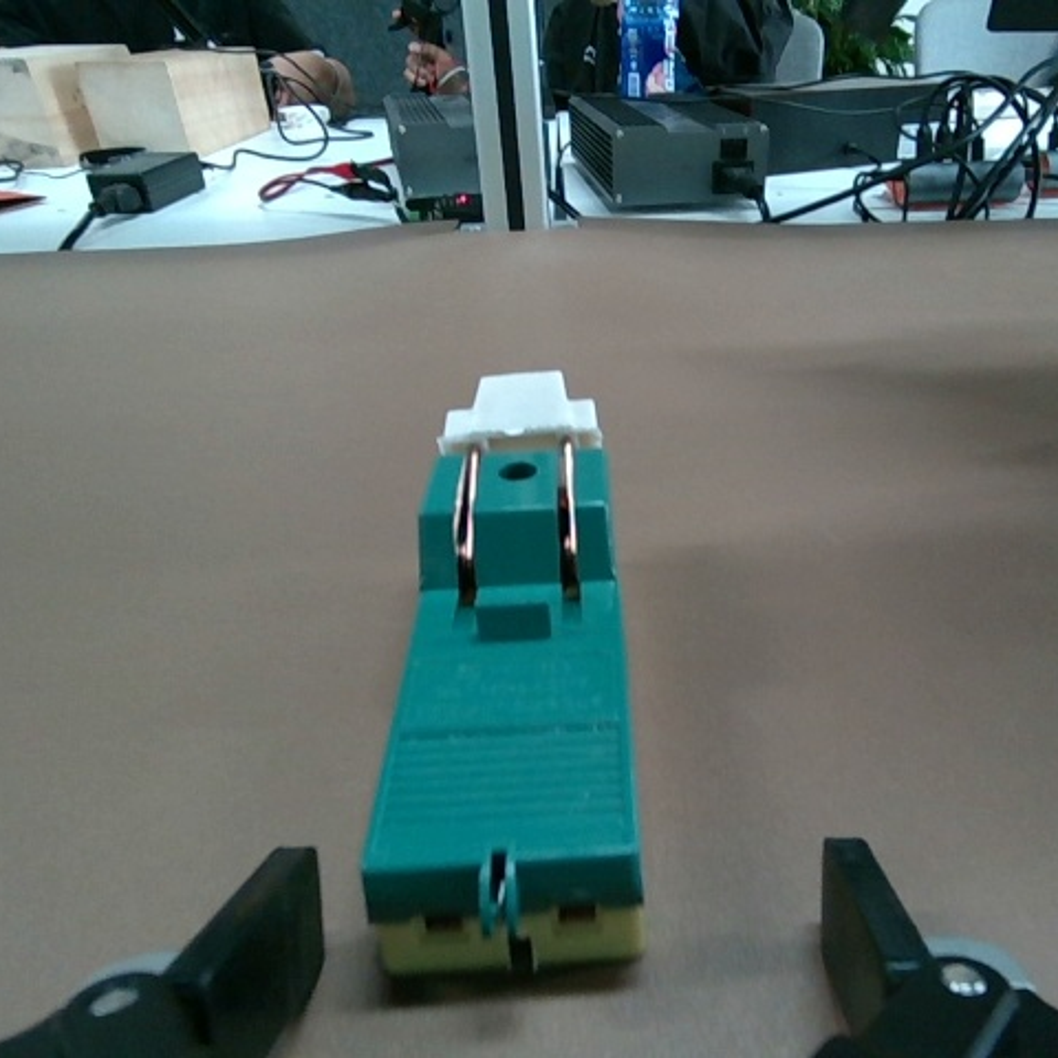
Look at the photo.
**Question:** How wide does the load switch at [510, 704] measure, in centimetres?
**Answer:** About 4.1 centimetres

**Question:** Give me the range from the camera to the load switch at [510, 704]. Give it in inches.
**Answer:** About 5.9 inches

